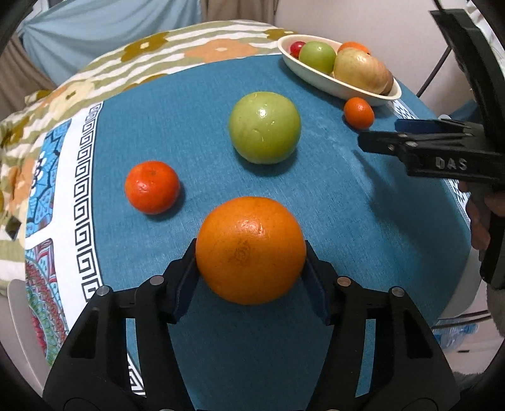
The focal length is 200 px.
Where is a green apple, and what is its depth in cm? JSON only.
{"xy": [264, 128], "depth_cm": 12.1}
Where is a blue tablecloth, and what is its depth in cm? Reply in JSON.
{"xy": [189, 95], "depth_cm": 20.0}
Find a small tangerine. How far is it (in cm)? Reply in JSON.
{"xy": [152, 187], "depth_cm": 11.3}
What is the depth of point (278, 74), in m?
0.228
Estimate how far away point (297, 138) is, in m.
0.136
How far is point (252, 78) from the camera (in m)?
0.221
